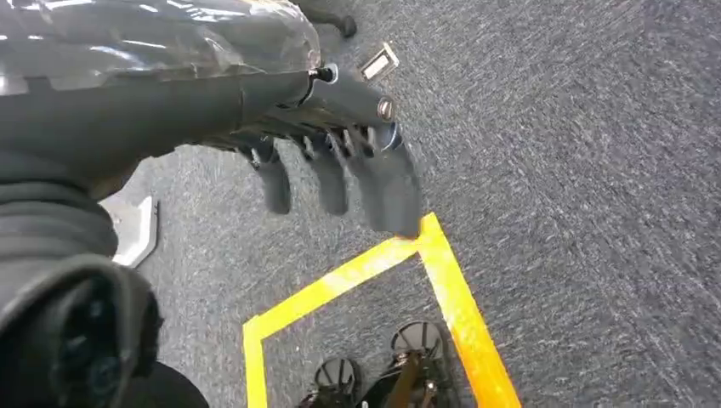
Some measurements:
please estimate depth for the yellow floor tape @ (x=443, y=281) 52.8 centimetres
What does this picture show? A robotic hand with several fingers hangs over a carpeted floor marked with tape, with two mechanical feet or similar parts at the bottom.
Which one is more in the foreground, the point at (x=553, y=104) or the point at (x=326, y=262)? The point at (x=553, y=104)
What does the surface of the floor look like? It has a mottled, flecked texture with fine streaks, like carpet.
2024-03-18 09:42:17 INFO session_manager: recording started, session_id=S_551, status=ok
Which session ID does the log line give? S_551
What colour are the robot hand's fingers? Dark grey
